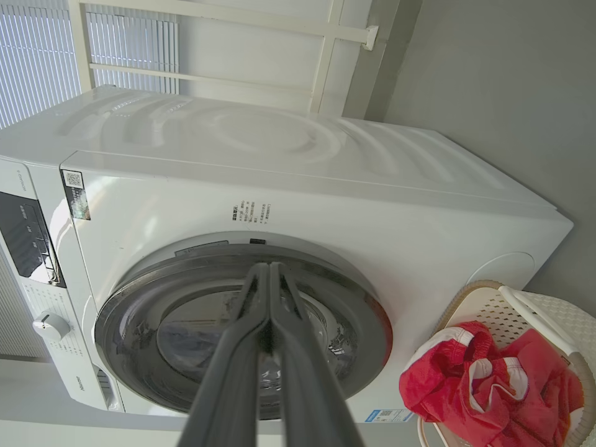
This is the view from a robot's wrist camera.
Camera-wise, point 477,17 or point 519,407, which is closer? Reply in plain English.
point 519,407
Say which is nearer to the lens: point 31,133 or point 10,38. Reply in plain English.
Point 31,133 is in front.
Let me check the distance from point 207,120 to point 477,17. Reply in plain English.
Roughly 0.607m.
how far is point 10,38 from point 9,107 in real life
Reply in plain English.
Straight line: 0.248m.
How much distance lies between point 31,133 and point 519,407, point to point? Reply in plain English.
Just about 0.744m.
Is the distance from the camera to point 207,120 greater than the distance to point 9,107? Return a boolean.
False
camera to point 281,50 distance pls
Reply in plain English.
Depth: 1.064m.
